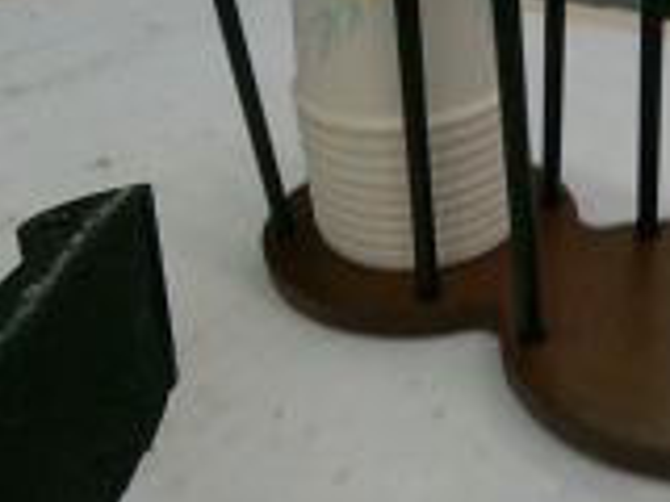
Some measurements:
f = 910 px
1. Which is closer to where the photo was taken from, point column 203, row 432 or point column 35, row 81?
Pretty sure it's point column 203, row 432.
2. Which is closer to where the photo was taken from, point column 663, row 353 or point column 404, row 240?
Pretty sure it's point column 663, row 353.
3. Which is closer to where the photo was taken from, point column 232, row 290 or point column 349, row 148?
Pretty sure it's point column 349, row 148.
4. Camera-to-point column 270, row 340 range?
Roughly 28.3 cm.
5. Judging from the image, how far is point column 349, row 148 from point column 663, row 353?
Close to 10.5 cm.
